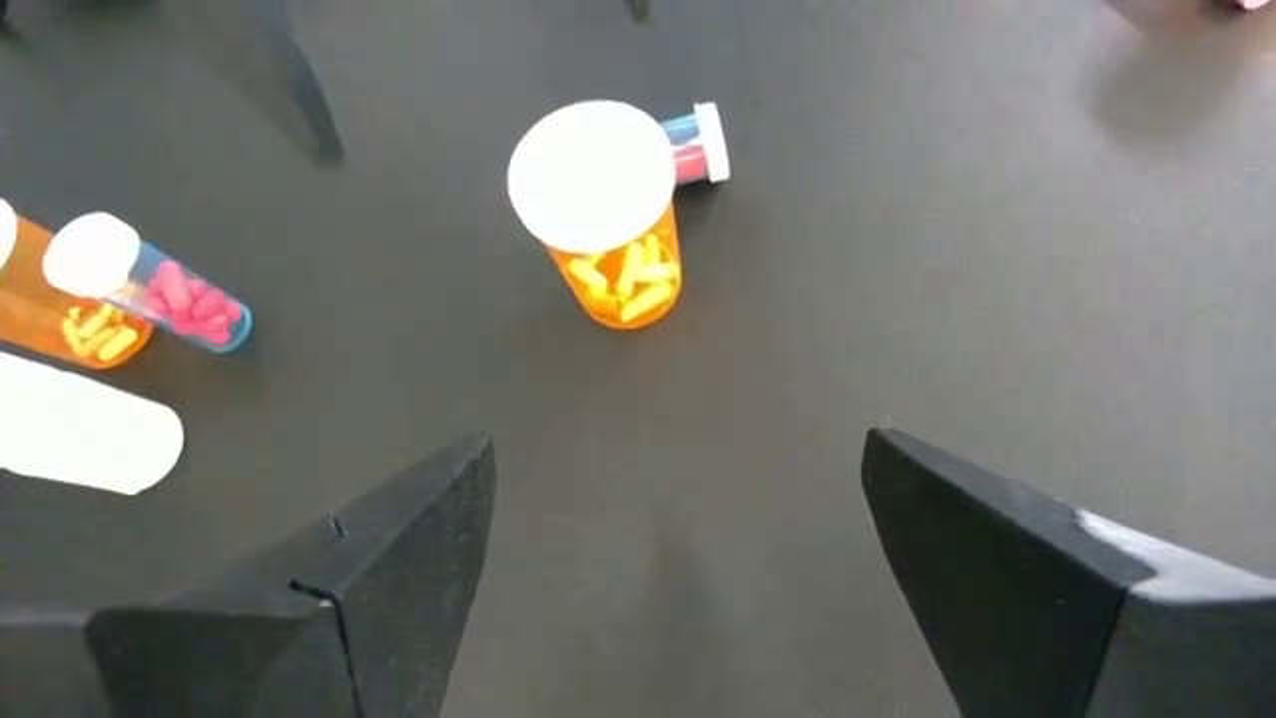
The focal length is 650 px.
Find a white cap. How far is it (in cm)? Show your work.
Pixel: (591, 178)
Edges: (512, 203), (671, 150)
Size in the image = √((671 - 512)² + (203 - 150)²) = 168 px
Physical size ≈ 4.5 cm
Distance from the camera = focal length · physical size / size in the image = 650 · 4.5 / 168 = 17.4 cm
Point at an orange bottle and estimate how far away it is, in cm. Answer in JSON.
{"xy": [68, 328], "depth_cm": 24.4}
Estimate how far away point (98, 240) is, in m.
0.20
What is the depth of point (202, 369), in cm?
25.2
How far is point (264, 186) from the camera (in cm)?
28.3
